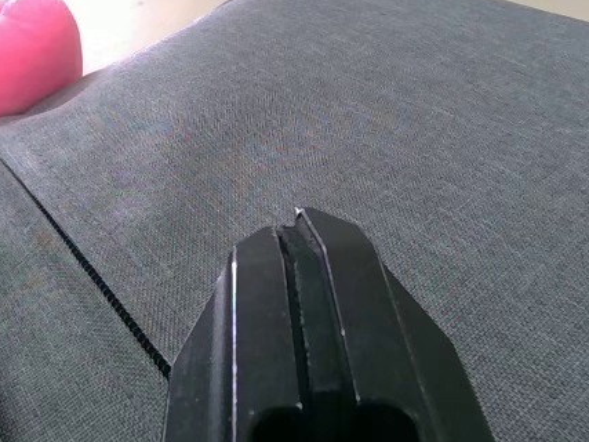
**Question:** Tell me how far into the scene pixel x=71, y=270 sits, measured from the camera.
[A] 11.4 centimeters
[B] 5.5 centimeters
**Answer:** [A]

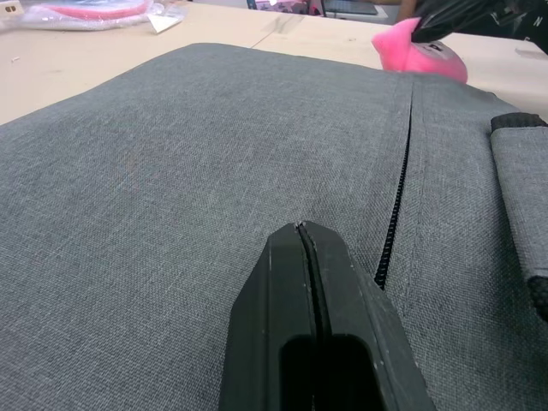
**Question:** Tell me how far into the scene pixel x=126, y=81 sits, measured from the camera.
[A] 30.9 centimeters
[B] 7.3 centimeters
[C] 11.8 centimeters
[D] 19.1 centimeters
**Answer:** [D]

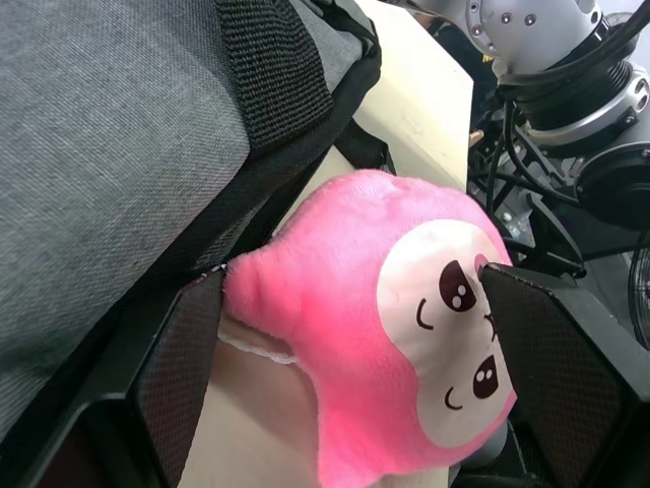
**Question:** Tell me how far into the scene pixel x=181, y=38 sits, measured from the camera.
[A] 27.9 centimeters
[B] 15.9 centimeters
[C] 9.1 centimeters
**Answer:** [C]

